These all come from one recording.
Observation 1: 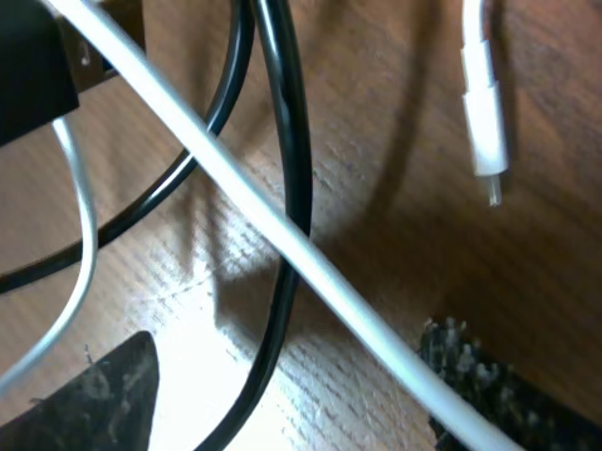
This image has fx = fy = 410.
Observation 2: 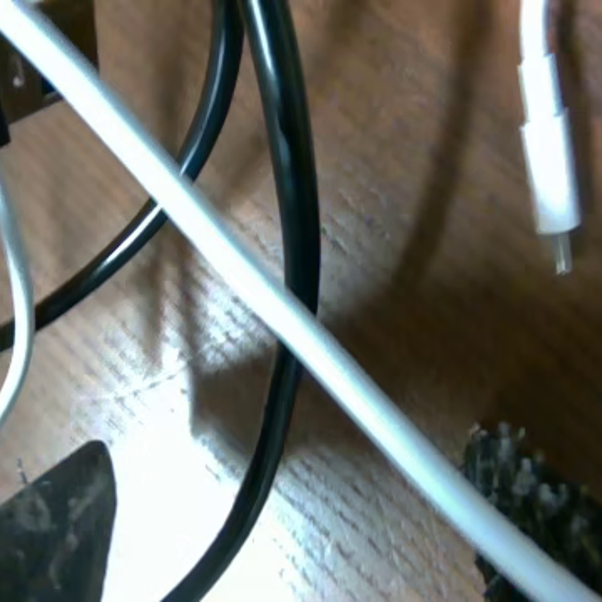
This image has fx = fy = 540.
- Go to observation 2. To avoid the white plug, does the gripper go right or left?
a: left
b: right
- a
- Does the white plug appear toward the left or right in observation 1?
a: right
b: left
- a
